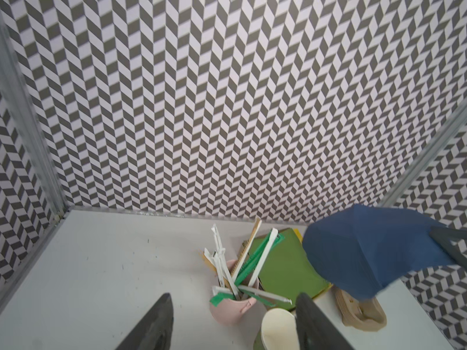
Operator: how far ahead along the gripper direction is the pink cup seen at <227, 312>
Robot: 206 millimetres
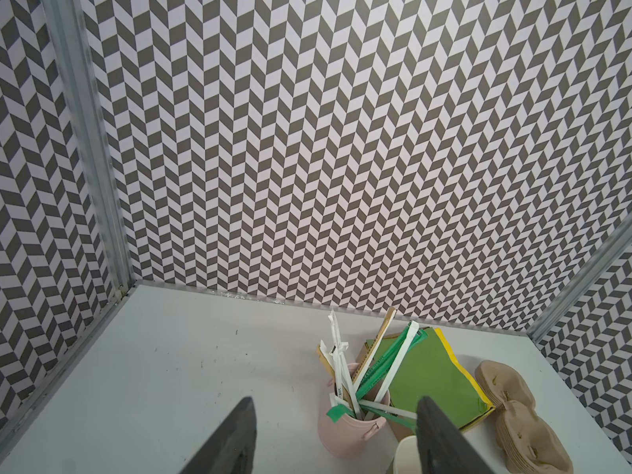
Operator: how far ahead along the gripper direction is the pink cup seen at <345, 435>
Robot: 182 millimetres
